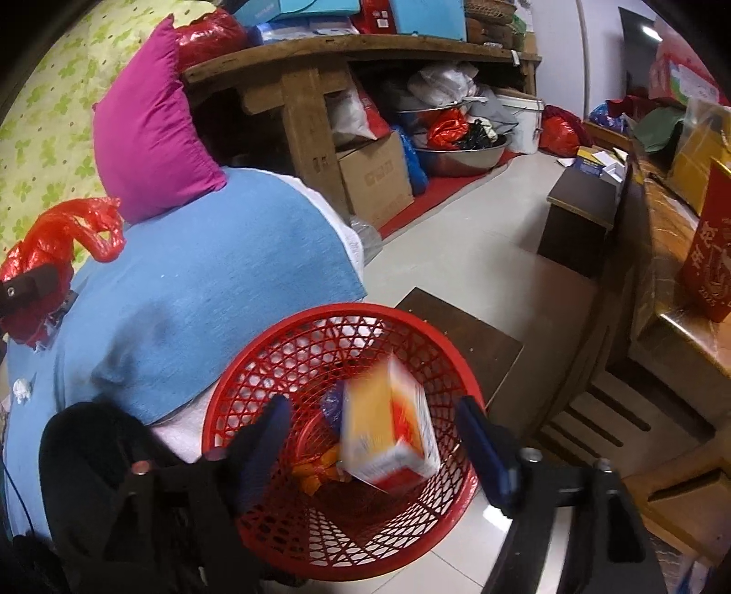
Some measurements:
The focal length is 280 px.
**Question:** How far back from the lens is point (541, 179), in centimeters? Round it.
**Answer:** Its depth is about 106 centimeters.

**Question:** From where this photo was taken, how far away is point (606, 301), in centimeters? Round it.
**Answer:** Roughly 34 centimeters.

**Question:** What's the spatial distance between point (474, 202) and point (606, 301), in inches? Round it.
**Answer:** Best guess: 31 inches.

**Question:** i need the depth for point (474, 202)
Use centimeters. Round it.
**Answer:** I'd estimate 98 centimeters.

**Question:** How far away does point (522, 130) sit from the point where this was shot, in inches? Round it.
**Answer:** 45 inches.

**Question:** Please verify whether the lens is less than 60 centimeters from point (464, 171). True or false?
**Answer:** false

